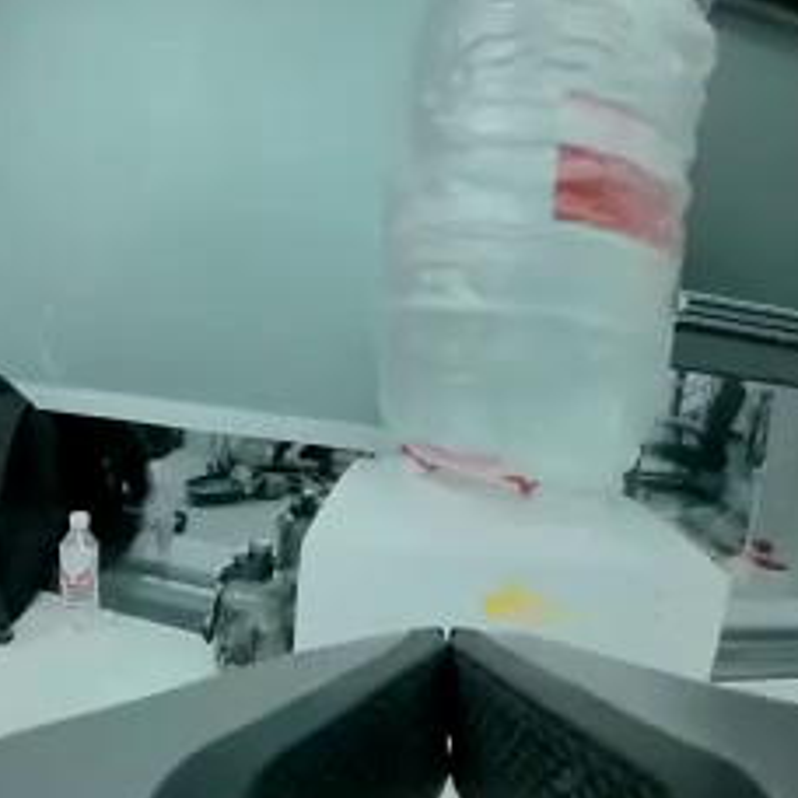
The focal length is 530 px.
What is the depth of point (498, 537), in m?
0.35
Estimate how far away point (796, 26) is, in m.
0.94
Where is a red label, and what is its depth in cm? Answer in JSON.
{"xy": [614, 194], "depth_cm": 35.1}
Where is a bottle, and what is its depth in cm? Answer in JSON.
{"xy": [537, 215], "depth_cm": 34.3}
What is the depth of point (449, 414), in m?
0.36
